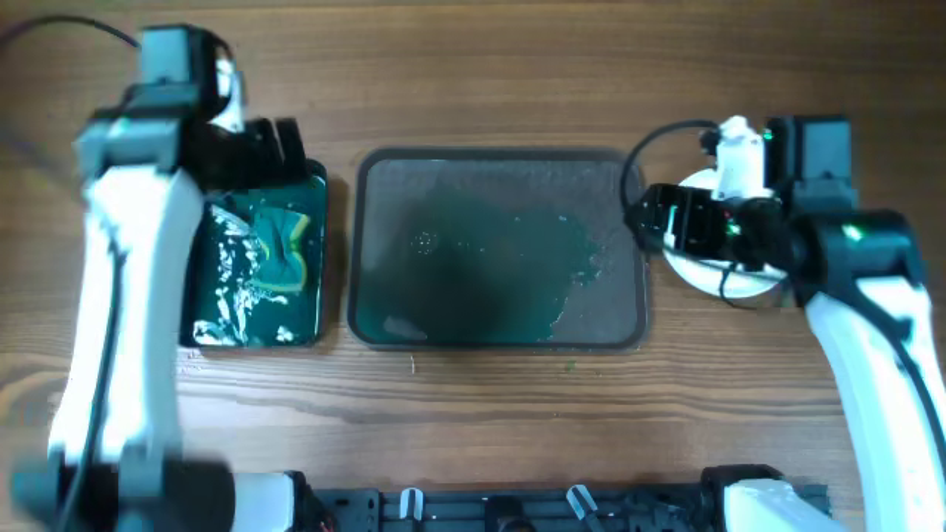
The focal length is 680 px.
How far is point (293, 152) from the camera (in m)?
0.689
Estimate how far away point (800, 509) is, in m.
0.587
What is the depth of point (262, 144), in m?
0.668
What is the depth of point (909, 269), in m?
0.460
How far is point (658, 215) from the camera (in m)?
0.641
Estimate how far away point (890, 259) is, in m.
0.464
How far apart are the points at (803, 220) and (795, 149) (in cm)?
7.5
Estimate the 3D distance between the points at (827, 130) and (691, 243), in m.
0.158
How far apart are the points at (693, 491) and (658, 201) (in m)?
0.323
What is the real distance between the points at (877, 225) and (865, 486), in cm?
17.9
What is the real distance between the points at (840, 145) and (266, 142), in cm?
51.0
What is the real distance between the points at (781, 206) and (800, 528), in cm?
26.4
